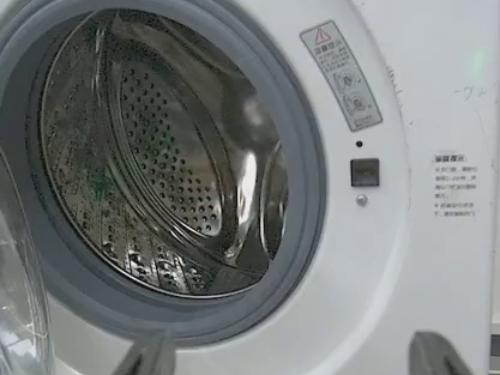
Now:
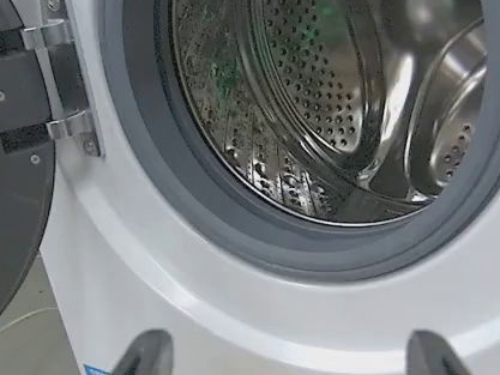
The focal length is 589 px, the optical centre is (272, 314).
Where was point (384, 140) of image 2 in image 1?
[242, 223]
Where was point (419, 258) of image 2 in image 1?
[265, 315]
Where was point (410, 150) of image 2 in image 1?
[265, 229]
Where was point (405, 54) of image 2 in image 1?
[248, 152]
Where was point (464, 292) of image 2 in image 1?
[301, 340]
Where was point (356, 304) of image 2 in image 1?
[224, 360]
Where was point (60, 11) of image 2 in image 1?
out of view
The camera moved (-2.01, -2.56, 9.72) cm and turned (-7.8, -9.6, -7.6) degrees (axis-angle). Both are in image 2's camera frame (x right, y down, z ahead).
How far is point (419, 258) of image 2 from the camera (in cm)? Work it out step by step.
In image 1: (265, 315)
Lens distortion: small
Corrected for the turn = (265, 315) rotated by (7.8, 9.6, 7.6) degrees = (370, 240)
Shift in x = 370 - 419 = -49 px
Pixels from centre = 370 - 272 = 98 px
Depth = (focal length * move right - pixels from centre * move ahead) / shift = (589 * (-2.01) - 98 * 9.72) / (-49) = (-1183.89 - 952.56) / (-49) = -2136.45 / (-49) = 43.6 cm
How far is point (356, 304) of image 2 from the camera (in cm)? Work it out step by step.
In image 1: (224, 360)
Lens distortion: small
Corrected for the turn = (224, 360) rotated by (7.8, 9.6, 7.6) degrees = (322, 280)
Shift in x = 322 - 356 = -34 px
Pixels from centre = 322 - 272 = 50 px
Depth = (focal length * move right - pixels from centre * move ahead) / shift = (589 * (-2.01) - 50 * 9.72) / (-34) = (-1183.89 - 486) / (-34) = -1669.89 / (-34) = 49.1 cm
